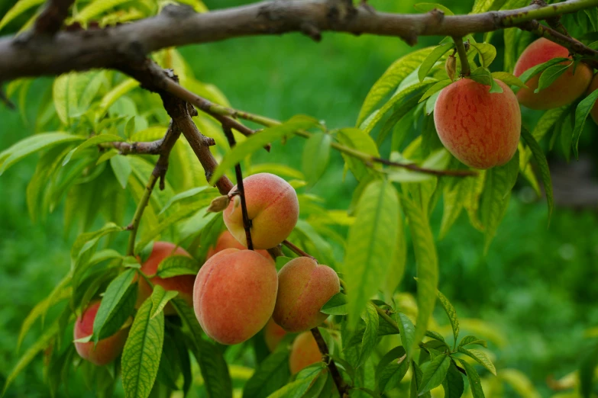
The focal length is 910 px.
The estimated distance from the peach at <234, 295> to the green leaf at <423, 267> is 17.2 centimeters.
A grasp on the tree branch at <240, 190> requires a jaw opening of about 0.5 centimeters.
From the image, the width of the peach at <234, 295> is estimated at 6.3 centimeters.
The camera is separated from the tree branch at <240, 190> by 65.1 centimeters.
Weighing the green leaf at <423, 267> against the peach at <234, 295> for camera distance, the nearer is the green leaf.
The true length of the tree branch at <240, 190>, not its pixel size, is 9.0 centimeters.
